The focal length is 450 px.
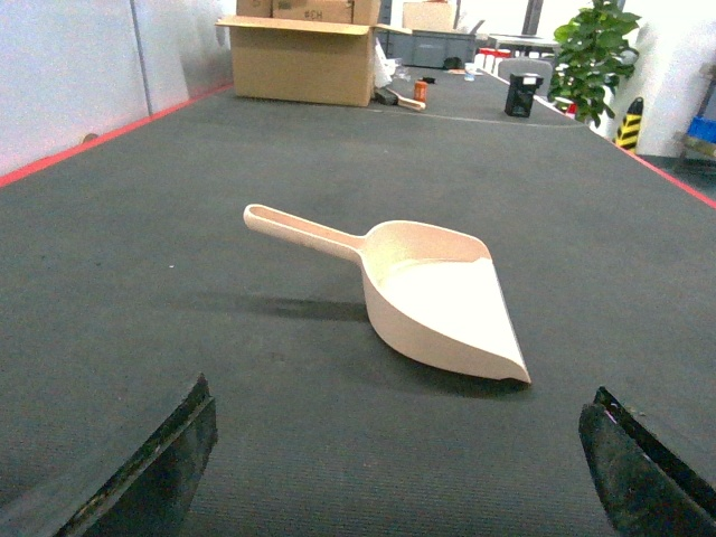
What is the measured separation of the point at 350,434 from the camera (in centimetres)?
35.0

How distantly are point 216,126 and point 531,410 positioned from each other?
107.7 cm

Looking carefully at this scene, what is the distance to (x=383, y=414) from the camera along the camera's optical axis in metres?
0.369

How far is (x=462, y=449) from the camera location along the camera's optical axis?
0.346 meters

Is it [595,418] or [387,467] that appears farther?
[387,467]

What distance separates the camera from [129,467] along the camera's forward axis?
7.1cm

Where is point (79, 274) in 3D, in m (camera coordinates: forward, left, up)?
(0.516, 0.337, 0.008)

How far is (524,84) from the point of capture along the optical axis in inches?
60.07

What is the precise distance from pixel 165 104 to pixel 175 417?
146.1cm

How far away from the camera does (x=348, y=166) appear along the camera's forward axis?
94.0cm

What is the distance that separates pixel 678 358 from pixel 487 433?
9.58 inches

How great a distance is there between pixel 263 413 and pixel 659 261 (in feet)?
1.972

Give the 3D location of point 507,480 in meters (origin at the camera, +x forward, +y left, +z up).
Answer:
(0.326, -0.101, -0.146)

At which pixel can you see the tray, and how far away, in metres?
(431, 297), 0.512 metres

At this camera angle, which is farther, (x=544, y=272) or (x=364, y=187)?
(x=364, y=187)

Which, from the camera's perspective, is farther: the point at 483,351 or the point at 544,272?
the point at 544,272

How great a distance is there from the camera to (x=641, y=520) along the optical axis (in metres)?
0.082

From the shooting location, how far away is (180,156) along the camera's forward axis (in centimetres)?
93.1
